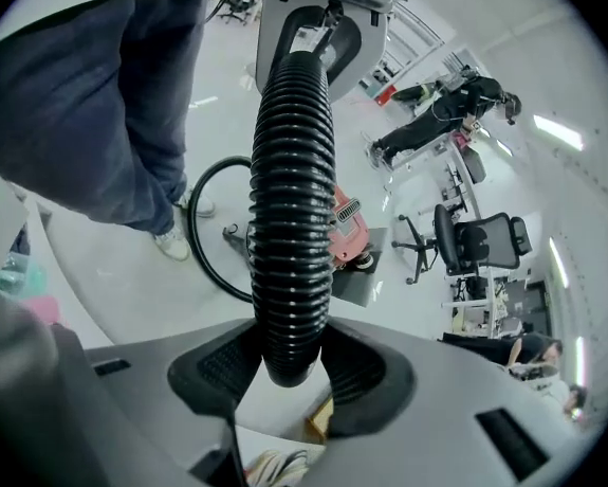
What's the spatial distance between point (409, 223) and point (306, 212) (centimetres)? 169.0
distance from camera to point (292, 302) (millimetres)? 82
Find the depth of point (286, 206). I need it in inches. 3.0
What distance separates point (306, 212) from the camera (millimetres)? 77
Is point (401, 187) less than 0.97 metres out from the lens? No.
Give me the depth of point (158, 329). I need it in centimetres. 42.4
